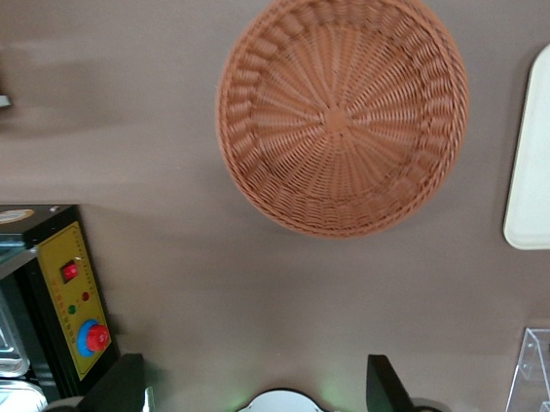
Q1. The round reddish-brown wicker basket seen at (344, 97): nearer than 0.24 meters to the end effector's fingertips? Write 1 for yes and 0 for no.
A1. 0

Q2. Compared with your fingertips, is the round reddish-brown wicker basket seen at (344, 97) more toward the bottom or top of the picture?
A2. top

